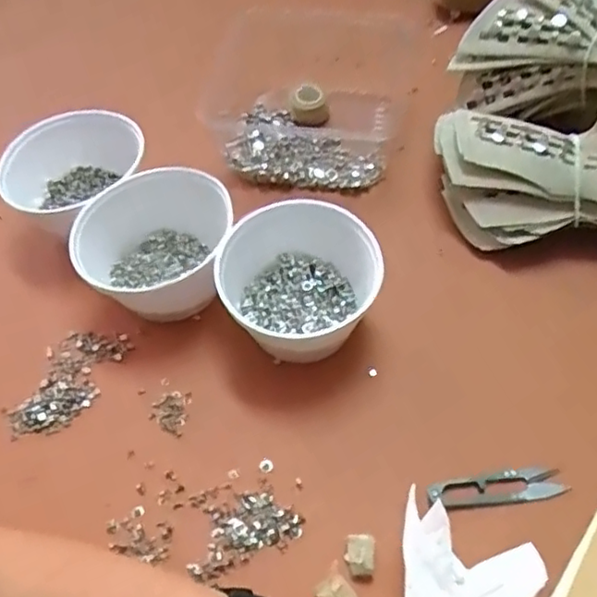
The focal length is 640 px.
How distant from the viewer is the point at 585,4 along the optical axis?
1.874 ft

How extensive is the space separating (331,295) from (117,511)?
24.0 cm

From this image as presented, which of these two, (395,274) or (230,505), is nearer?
(230,505)

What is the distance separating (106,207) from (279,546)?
0.312 metres

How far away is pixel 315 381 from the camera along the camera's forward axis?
0.528m

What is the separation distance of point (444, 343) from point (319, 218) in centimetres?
15.2

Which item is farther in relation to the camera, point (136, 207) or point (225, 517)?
point (136, 207)

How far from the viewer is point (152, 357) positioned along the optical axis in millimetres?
544

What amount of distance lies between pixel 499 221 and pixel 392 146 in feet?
0.489

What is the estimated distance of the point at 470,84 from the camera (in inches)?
24.41

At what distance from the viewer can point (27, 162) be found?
59.1 cm

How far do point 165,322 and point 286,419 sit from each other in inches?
5.52

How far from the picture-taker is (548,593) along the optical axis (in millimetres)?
427

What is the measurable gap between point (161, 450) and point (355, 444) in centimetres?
15.1

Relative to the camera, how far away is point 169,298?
0.515 metres

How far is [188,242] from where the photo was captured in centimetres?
59.3

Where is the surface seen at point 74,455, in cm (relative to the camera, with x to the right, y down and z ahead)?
(-17.8, 12.5, 50.6)

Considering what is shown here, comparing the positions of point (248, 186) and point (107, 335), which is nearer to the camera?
point (107, 335)

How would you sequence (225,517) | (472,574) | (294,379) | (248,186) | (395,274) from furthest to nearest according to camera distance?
(248,186) > (395,274) > (294,379) > (225,517) > (472,574)

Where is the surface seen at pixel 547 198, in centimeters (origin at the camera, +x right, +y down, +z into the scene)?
(21.4, -8.6, 54.6)

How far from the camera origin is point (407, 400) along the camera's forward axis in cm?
51.6

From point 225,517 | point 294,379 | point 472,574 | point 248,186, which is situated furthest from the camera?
point 248,186

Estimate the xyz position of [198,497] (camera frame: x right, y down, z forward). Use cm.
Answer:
(-7.4, 14.8, 47.1)
